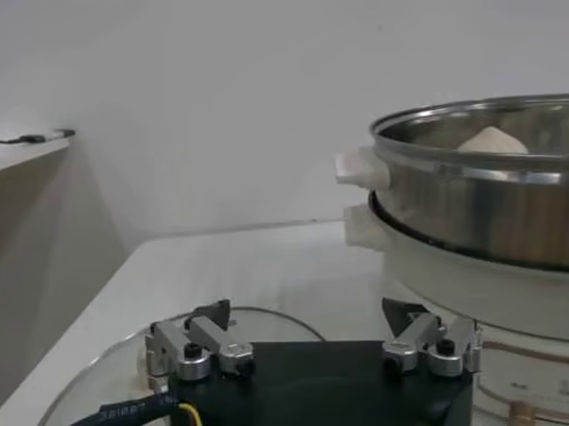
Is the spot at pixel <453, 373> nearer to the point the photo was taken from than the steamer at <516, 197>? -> Yep.
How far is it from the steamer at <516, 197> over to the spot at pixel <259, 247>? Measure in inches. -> Roughly 18.5 inches.
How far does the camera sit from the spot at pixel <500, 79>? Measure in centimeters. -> Roughly 64.0 centimeters.
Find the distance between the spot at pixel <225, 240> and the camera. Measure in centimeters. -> Roughly 70.3 centimeters.
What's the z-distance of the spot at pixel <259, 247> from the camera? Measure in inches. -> Roughly 26.0 inches.
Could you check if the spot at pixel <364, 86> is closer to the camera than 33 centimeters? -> Nope.
